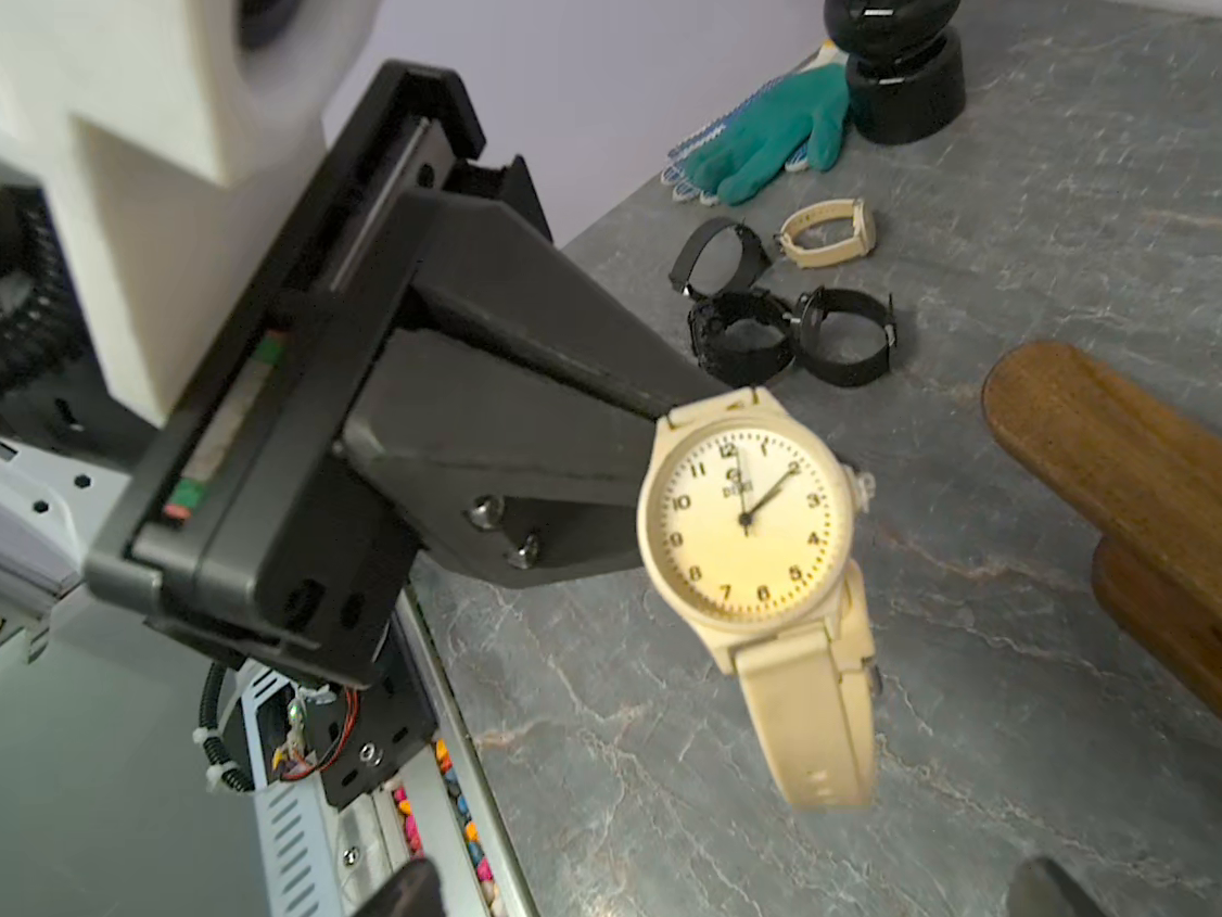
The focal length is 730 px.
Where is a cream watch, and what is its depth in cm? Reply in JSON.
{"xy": [753, 502], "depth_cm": 10.2}
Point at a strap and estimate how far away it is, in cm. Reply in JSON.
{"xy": [826, 304], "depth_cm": 48.5}
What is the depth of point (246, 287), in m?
0.105
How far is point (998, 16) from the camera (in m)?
0.641
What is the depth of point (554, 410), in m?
0.109
